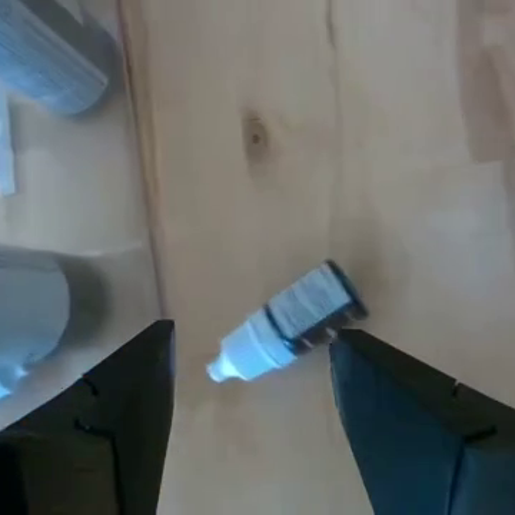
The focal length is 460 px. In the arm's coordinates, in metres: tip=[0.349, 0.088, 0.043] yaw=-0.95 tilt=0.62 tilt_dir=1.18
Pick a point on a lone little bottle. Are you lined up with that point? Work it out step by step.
Lone little bottle: pixel (288, 321)
Going straight down, the gripper lands at: (275, 342)
Gap right in the image ~ 0.004 m
Gap up in the image ~ 0.006 m
Image right, in the arm's axes = (cos(yaw), sin(yaw)) = (cos(-0.95), sin(-0.95)) = (0.582, -0.813)
Image up, in the arm's axes = (-sin(yaw), cos(yaw)) = (0.813, 0.582)
Move = gap right * image right + gap up * image up = 0.004 * (0.582, -0.813) + 0.006 * (0.813, 0.582) = (0.007, 0.000) m
Target = tip + move = (0.349, 0.088) + (0.007, 0.000) = (0.356, 0.088) m
Distance to move = sqrt(0.007**2 + 0.000**2) = 0.007 m
Lined up (within 0.02 m)? 0.007 < 0.02, so yes
